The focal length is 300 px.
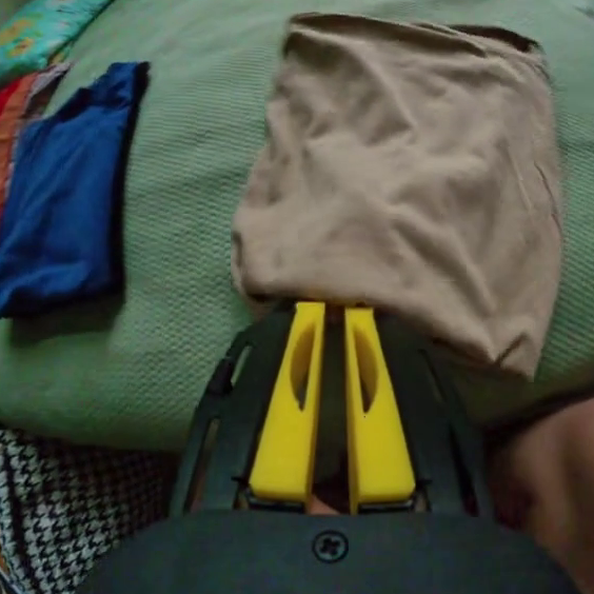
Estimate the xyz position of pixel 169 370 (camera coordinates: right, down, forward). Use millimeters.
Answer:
(-137, 75, 295)

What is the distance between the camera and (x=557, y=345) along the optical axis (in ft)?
0.679

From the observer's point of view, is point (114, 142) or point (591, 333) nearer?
point (591, 333)

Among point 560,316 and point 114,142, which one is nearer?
point 560,316

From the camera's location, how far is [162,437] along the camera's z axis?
0.313m

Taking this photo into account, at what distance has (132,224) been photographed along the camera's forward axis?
0.327 meters

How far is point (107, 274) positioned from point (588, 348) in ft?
1.684

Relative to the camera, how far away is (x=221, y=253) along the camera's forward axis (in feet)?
0.973

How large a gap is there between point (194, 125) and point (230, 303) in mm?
231

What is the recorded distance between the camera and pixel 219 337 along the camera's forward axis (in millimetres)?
288

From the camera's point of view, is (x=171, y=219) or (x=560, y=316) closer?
(x=560, y=316)

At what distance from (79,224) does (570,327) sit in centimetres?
54.8

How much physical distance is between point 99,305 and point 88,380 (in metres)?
0.094

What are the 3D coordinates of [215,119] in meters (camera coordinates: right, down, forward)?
(-0.104, -0.216, 0.324)

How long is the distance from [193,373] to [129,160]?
0.287 meters

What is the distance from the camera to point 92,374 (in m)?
0.316

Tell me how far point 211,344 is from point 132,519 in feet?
2.246

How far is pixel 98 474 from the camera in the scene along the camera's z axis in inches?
20.78

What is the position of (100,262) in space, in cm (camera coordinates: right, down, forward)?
(-21.8, -4.1, 29.2)

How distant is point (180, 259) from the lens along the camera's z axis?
308 millimetres

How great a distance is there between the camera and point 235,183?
0.305 metres
